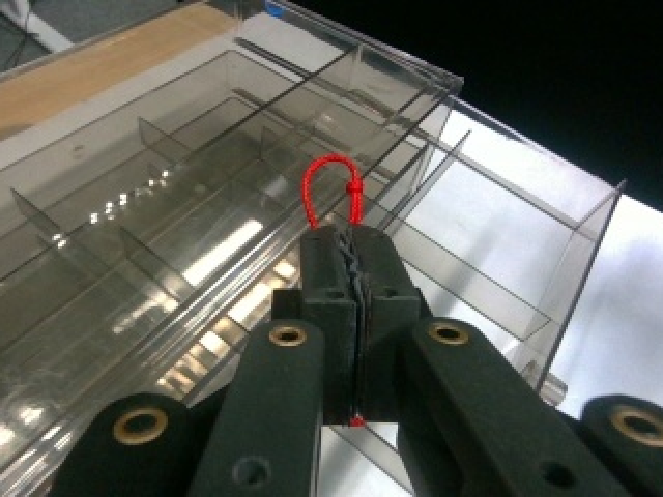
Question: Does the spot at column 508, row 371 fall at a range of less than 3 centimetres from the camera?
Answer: no

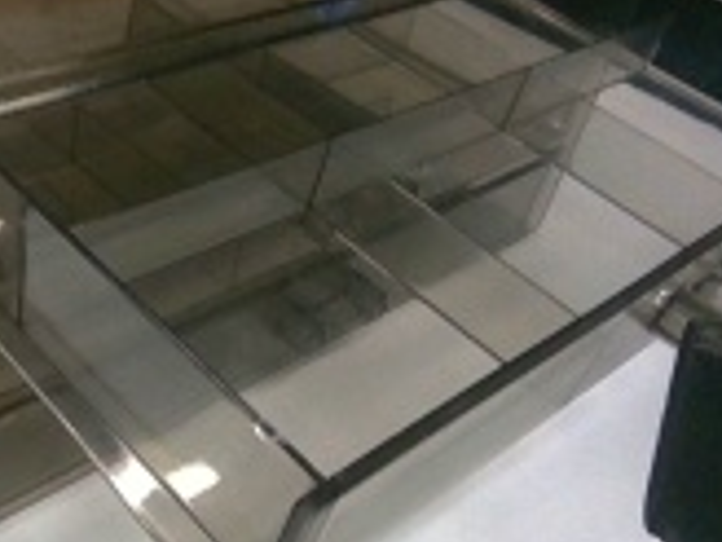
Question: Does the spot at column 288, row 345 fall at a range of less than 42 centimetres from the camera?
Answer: yes

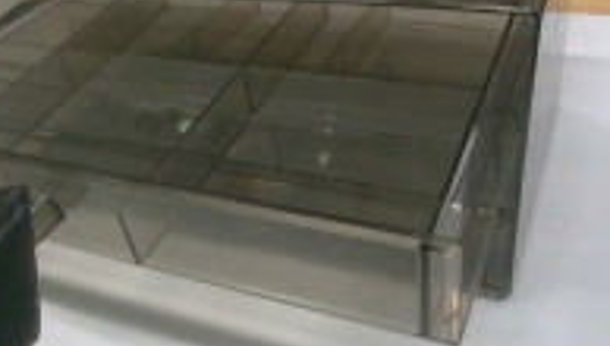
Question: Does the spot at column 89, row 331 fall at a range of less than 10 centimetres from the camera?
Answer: no

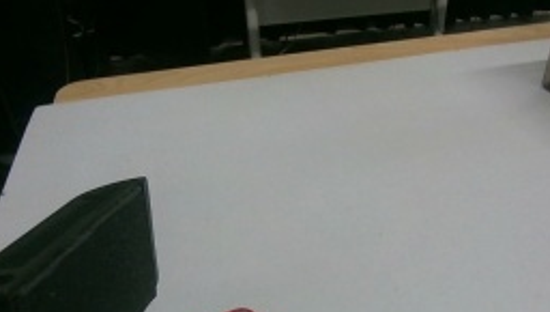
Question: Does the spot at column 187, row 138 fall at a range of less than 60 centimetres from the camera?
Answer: yes

